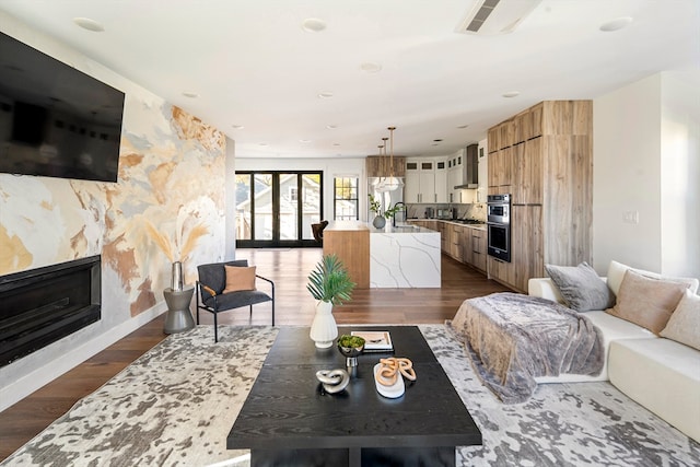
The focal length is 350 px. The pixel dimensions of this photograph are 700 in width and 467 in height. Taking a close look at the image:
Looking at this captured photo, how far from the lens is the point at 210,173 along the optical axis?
5.84 m

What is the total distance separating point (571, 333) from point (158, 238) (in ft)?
14.2

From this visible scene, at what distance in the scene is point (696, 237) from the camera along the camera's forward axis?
148 inches

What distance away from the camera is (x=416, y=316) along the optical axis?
13.9 feet

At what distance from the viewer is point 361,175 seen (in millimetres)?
10336

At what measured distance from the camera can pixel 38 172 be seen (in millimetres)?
2596

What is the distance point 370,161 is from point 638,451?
8634mm

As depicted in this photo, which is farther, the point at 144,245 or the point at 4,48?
the point at 144,245

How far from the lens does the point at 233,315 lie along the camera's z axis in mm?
4348

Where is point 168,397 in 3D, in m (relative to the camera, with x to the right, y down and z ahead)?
(-1.26, 1.14, 2.46)

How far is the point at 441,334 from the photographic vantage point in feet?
12.0

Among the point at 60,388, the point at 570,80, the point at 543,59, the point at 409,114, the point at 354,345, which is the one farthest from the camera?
the point at 409,114

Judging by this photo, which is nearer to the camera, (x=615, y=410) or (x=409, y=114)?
(x=615, y=410)

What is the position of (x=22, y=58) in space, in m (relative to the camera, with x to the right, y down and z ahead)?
(-2.19, -1.17, 2.36)

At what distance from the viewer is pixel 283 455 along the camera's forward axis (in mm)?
1676

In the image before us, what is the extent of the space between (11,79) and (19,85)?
0.21 ft

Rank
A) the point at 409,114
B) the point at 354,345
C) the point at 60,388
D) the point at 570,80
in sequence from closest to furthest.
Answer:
1. the point at 354,345
2. the point at 60,388
3. the point at 570,80
4. the point at 409,114

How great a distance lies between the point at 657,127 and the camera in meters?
3.68

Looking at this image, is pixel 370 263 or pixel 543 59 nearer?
pixel 543 59

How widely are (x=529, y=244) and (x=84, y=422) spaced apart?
17.1 ft

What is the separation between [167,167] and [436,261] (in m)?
4.14

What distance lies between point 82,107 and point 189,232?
2450 mm

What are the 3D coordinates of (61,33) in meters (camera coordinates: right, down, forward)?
(-2.21, -1.54, 2.71)
